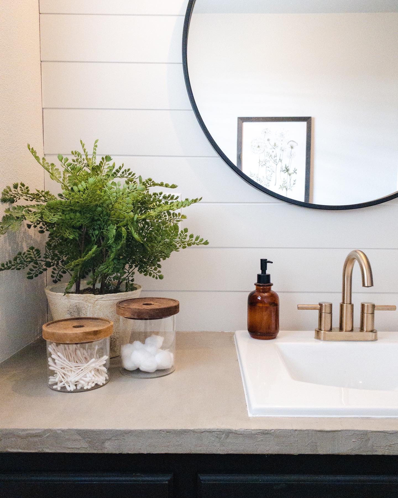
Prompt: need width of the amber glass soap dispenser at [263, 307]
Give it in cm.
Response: 7.3 cm

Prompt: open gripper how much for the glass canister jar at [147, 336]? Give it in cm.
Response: 11.5 cm

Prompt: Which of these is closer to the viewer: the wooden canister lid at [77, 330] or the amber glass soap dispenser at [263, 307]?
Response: The wooden canister lid

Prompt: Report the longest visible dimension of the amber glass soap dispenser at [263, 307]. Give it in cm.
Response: 18.8 cm

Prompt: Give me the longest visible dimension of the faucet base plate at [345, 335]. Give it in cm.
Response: 14.7 cm

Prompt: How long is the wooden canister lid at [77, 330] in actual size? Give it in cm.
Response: 13.6 cm

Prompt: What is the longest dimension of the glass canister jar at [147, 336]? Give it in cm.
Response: 16.9 cm

